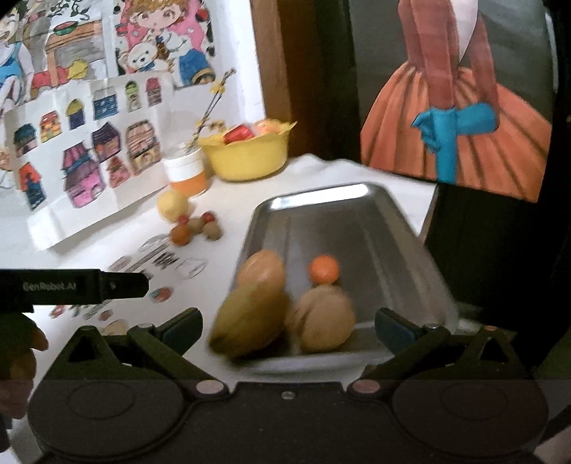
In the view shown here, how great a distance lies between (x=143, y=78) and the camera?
388 millimetres

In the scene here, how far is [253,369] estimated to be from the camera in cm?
18.0

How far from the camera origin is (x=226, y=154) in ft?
1.565

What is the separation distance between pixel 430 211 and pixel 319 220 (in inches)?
7.10

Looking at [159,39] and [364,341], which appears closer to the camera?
[364,341]

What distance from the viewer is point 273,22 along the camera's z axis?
459 mm

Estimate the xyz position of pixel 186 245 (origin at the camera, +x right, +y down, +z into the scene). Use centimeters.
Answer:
(-14.5, -0.2, 36.1)

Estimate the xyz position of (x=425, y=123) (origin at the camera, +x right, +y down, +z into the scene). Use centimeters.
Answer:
(37.8, -34.2, 60.8)

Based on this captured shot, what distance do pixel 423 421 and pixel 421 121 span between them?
2.523 ft

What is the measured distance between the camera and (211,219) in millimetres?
389

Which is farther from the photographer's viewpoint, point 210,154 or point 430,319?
point 210,154

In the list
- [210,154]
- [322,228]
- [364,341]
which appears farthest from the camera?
[210,154]

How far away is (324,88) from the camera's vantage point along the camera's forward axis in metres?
0.678

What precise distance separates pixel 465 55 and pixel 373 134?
38.0 centimetres

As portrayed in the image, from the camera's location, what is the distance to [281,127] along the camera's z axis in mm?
568

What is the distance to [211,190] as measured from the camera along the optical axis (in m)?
0.528

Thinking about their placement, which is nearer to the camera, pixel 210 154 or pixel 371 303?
pixel 371 303

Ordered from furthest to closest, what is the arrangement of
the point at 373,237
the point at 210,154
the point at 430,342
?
1. the point at 210,154
2. the point at 373,237
3. the point at 430,342

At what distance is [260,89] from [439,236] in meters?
0.695

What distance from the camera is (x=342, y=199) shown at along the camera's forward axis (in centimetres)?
40.4

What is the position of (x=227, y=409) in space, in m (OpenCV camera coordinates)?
(-0.013, 0.034, 0.048)

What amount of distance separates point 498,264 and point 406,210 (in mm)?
618

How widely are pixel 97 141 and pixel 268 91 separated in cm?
41.5
